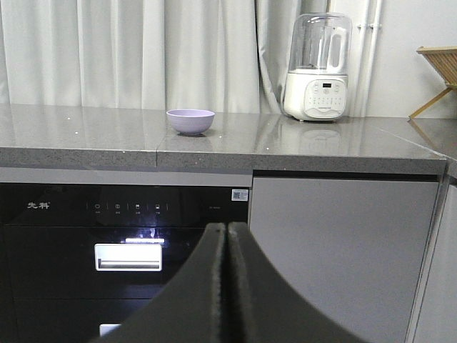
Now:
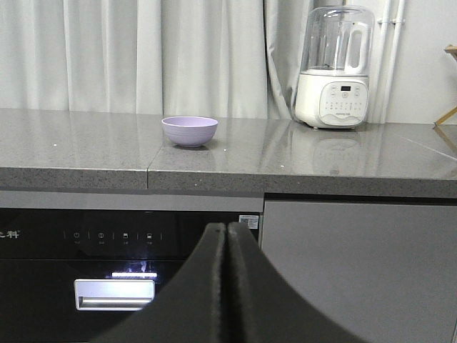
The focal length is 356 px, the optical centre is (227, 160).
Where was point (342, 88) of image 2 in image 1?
[323, 85]
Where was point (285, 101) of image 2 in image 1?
[276, 97]
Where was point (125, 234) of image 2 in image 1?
[137, 205]
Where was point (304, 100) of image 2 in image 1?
[291, 96]
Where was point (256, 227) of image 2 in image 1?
[246, 199]
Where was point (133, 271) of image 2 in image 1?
[143, 236]
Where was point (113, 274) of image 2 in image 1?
[127, 240]
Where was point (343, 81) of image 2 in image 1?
[325, 79]
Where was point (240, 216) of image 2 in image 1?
[233, 190]
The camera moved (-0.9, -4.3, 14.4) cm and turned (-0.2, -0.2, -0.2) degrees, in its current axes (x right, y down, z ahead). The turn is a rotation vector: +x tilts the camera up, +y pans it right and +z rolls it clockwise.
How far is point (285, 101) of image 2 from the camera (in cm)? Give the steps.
Match in image 1: (276, 97)
Lens distortion: small
Corrected for the turn = (276, 97) rotated by (0.2, 0.2, 0.2) degrees = (278, 96)
Shift in x = 278 - 285 = -7 px, too small to triangulate
Estimated depth ≈ 129.9 cm
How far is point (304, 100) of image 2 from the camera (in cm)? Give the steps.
Match in image 1: (291, 96)
Lens distortion: small
Corrected for the turn = (291, 96) rotated by (0.2, 0.2, 0.2) degrees = (293, 95)
Shift in x = 293 - 304 = -11 px
Pixels from centre = 293 - 227 = 66 px
Depth = (focal length * move right - pixels from centre * move ahead) / shift = (356 * (-0.9) - 66 * 14.4) / (-11) = (-320.4 - 950.4) / (-11) = -1270.8 / (-11) = 115.5 cm
